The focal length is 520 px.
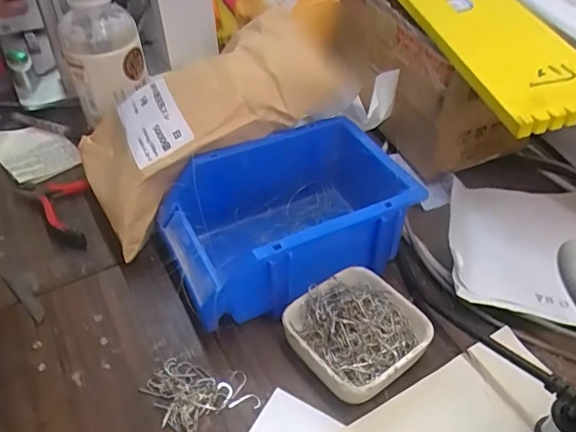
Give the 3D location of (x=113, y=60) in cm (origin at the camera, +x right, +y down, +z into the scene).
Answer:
(-17.0, -15.2, 50.4)

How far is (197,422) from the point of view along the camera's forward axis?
1.094 ft

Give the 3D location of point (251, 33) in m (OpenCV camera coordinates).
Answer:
(-0.031, -0.154, 0.436)

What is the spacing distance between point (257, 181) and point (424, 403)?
0.217m

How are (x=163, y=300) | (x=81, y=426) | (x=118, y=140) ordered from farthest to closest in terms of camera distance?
(x=118, y=140) > (x=163, y=300) > (x=81, y=426)

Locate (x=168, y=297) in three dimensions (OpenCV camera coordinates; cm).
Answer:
(-9.4, 6.4, 40.6)

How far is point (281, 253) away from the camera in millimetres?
340

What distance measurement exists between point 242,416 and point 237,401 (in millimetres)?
11

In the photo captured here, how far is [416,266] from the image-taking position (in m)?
0.426

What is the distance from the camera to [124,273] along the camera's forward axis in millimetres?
426

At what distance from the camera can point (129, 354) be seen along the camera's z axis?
36.9 centimetres

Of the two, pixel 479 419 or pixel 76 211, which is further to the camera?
pixel 76 211

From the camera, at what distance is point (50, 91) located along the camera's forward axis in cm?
60.2

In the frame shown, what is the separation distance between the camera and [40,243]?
1.483ft

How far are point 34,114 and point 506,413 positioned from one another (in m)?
0.554

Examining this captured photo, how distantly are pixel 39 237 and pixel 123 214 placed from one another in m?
0.096

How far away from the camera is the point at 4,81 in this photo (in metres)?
0.628

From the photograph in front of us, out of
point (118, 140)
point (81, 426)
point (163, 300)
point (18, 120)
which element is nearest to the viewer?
point (81, 426)

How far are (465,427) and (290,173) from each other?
239 mm

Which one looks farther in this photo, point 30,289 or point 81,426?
point 30,289

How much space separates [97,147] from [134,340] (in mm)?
191

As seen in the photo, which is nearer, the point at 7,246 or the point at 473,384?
the point at 473,384

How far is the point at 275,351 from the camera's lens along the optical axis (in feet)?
1.217
